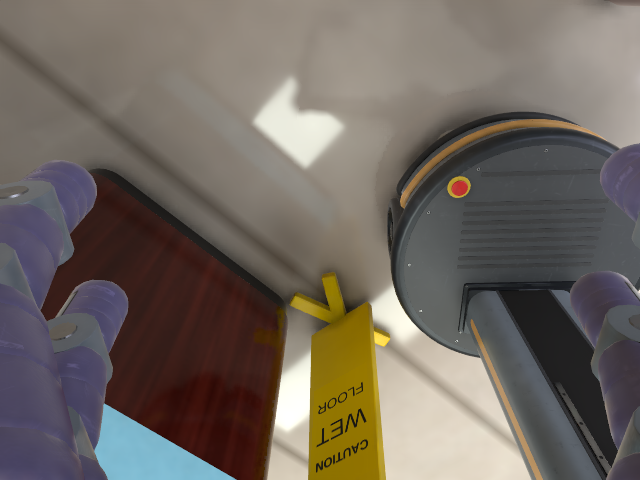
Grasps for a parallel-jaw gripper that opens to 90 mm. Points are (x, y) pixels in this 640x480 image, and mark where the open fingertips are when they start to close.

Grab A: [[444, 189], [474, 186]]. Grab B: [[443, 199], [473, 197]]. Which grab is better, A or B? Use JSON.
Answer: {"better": "A", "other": "slips"}

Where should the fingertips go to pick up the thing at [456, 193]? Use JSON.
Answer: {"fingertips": [[447, 187], [471, 187]]}

